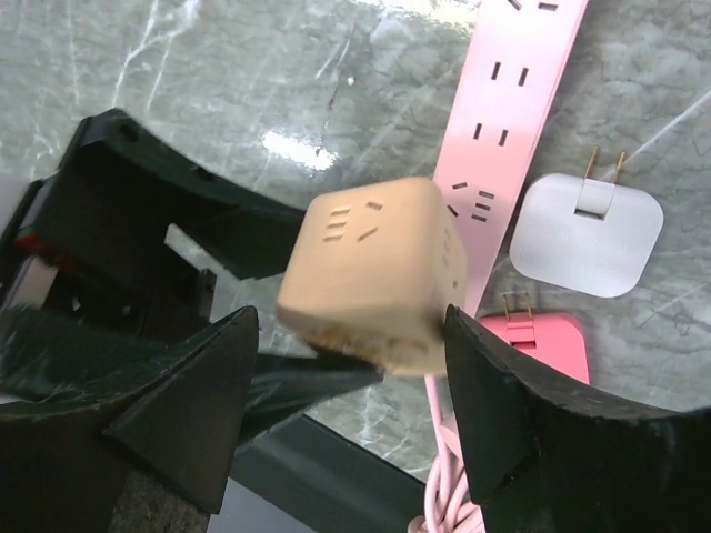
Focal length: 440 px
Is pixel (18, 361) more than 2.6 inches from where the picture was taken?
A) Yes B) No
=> A
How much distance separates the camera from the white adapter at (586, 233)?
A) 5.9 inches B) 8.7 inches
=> B
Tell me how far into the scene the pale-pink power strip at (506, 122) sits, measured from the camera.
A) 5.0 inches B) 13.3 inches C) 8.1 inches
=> C
